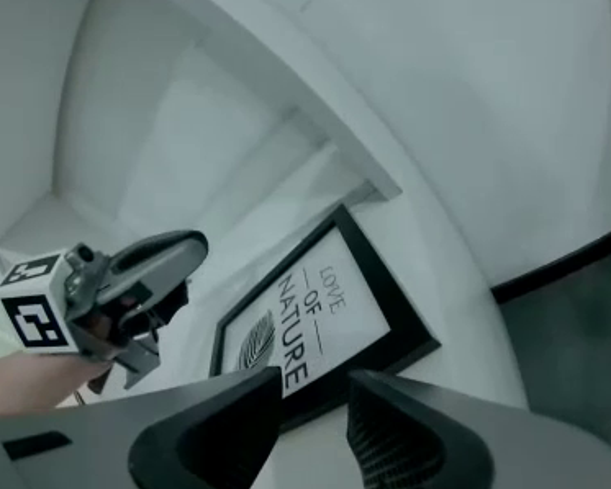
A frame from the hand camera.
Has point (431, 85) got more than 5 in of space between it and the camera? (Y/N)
Y

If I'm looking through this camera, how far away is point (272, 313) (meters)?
Depth: 0.240 m.

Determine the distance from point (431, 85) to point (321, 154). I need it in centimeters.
Roughly 20.1 cm in a straight line.

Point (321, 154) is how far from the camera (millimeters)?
364 mm, roughly.

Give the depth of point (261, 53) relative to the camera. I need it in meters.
The camera is 0.126 m from point (261, 53).

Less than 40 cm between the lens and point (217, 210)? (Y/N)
N

